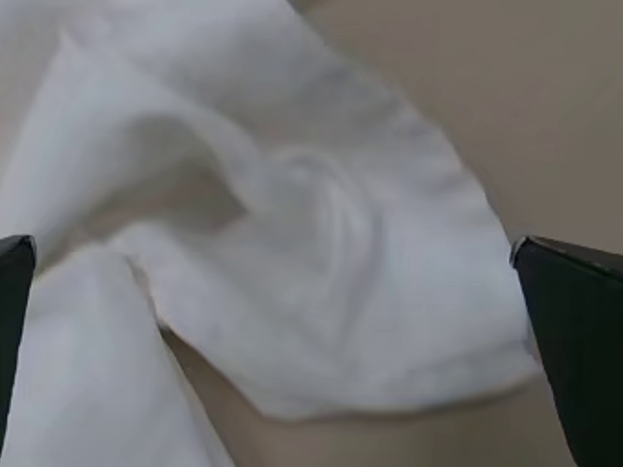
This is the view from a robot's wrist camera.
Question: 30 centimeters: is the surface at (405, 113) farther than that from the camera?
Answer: Nope.

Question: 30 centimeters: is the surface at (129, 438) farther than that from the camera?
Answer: Nope.

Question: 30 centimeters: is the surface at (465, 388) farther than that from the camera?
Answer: Nope.

